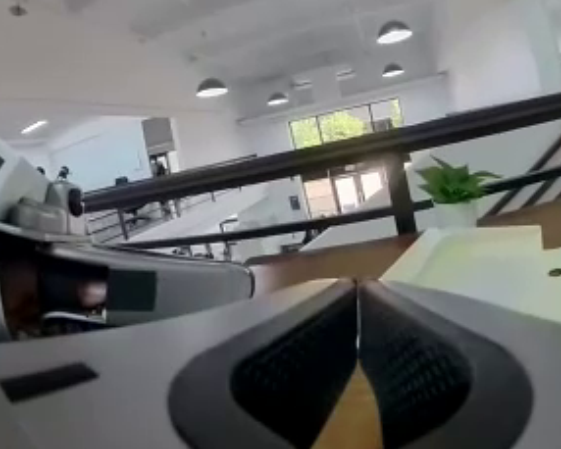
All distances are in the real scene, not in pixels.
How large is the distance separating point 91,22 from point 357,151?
5.066 metres

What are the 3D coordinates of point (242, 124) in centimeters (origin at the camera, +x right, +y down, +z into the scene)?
(-84.6, -201.3, 599.6)

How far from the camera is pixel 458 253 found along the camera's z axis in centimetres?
54.3

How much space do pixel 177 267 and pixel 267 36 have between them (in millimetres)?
5583

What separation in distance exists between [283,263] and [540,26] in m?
3.759

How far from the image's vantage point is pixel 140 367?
63mm

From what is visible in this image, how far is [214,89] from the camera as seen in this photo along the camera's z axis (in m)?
4.486

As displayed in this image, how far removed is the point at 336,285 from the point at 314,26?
18.152ft

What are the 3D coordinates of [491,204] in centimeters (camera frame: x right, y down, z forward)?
(166.7, -7.4, 201.7)

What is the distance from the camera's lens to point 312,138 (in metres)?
5.547

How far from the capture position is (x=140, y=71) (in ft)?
15.282

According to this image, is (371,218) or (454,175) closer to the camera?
(454,175)

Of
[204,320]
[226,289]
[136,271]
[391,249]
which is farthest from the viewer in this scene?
[391,249]

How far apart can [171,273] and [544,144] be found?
8.883 feet

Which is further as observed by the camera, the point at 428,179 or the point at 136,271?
the point at 428,179

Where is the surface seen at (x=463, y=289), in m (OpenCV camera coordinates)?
(0.298, 0.125, 0.451)

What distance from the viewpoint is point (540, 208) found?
1.924 ft

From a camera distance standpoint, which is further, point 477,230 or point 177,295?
point 477,230

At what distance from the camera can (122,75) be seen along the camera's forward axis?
174.89 inches

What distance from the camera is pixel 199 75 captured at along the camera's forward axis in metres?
5.433

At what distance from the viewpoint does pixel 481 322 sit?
0.223 feet

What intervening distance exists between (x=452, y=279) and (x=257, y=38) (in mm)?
5459

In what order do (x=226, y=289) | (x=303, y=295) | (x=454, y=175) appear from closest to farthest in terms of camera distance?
(x=303, y=295) < (x=226, y=289) < (x=454, y=175)
